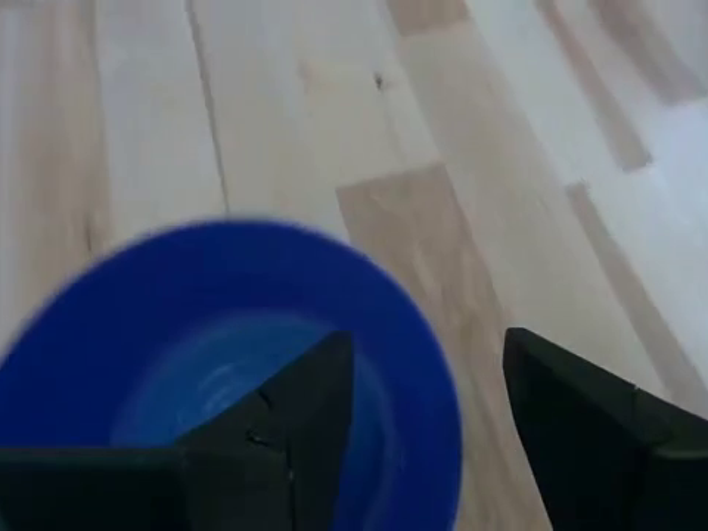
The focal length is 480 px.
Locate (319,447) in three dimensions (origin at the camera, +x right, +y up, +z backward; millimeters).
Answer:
(-5, -28, -73)

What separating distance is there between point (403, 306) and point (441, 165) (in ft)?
0.29

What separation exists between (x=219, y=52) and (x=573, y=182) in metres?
0.17

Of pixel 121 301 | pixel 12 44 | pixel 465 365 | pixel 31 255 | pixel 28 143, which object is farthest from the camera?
pixel 12 44

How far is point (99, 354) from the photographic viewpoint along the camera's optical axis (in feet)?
0.47

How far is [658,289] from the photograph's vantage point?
6.73 inches

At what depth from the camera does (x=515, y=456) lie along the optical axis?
0.15 m

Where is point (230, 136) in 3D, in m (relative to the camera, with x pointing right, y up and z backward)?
(-0.052, 0.055, -0.210)

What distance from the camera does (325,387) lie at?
76 mm

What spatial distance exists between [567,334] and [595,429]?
108mm

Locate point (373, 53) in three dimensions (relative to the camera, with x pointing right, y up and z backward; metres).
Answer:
(0.010, 0.099, -0.225)

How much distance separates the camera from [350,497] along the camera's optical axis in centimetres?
14.7

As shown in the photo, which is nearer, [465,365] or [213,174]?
[465,365]

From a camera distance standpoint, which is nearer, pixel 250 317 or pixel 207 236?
pixel 207 236

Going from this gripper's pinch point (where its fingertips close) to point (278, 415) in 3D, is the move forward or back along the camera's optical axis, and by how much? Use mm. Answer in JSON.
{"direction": "back", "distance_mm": 41}

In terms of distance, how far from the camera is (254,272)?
6.04 inches

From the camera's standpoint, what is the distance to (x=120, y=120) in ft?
0.71

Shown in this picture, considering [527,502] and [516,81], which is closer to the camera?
[527,502]

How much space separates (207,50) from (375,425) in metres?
0.19

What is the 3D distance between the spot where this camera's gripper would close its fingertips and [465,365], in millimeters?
62

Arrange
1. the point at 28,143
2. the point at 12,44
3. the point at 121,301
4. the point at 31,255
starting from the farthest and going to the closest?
the point at 12,44
the point at 28,143
the point at 31,255
the point at 121,301

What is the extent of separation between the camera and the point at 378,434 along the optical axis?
154 mm

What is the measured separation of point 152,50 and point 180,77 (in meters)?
0.02

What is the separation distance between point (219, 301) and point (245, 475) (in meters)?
0.12

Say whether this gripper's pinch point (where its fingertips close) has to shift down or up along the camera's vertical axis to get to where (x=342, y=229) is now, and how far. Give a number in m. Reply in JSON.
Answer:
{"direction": "up", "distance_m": 0.034}

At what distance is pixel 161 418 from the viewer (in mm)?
159

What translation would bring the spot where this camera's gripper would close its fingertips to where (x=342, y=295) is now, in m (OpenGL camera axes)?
(-0.022, 0.011, -0.040)
